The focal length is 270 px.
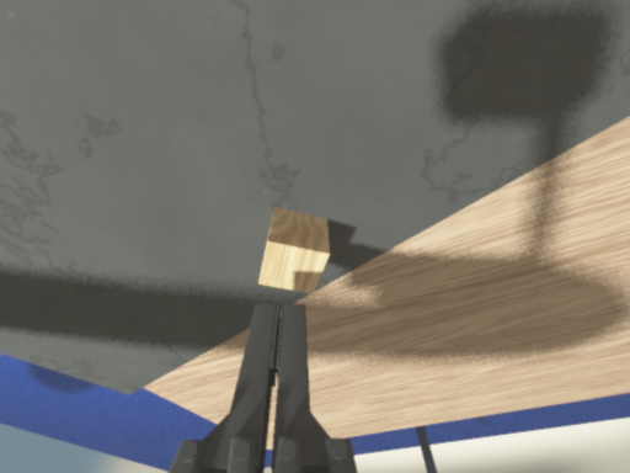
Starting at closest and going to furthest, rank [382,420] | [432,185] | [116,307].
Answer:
[432,185]
[116,307]
[382,420]

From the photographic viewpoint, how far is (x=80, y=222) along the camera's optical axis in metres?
0.164

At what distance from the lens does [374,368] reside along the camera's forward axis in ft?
0.944

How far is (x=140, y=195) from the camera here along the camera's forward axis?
153 millimetres

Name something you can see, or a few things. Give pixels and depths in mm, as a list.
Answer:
- block (294, 251): 137 mm

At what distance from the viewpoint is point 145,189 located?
0.494ft

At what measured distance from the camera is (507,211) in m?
0.164

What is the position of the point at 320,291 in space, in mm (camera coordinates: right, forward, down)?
(4, 209, 43)

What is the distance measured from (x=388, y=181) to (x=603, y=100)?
0.102 metres

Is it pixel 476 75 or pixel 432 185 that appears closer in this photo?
pixel 476 75

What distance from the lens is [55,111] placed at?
0.125 metres

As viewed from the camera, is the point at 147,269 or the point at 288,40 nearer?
the point at 288,40

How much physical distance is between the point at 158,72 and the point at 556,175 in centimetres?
20.9

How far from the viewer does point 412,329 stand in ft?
0.794

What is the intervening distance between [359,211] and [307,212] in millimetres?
32

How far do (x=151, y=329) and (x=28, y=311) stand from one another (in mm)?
94

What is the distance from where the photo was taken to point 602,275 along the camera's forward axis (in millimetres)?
200

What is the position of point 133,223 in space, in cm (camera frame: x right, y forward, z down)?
(-11.2, 16.5, -0.8)
